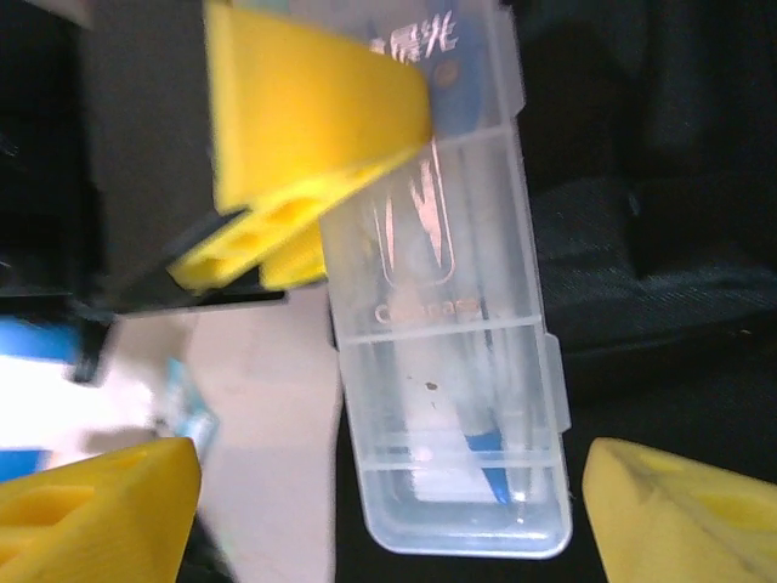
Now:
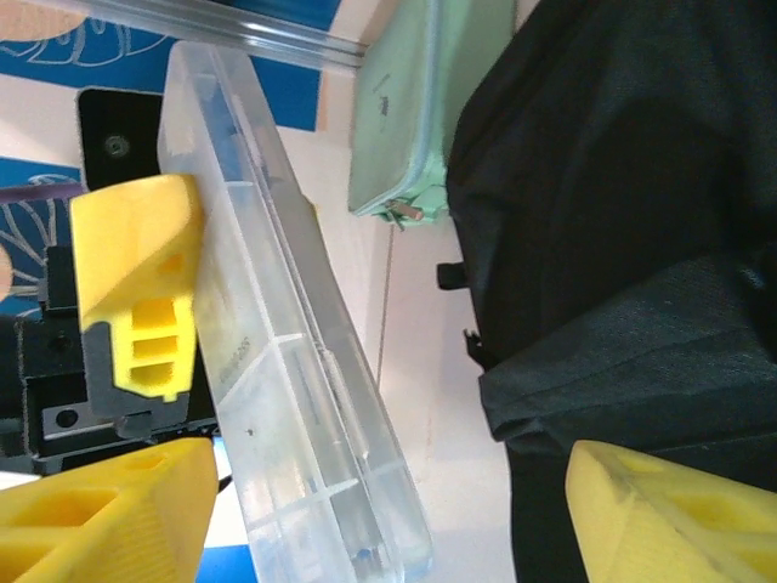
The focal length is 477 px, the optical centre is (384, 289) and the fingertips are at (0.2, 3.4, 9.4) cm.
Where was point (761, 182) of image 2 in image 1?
[657, 126]
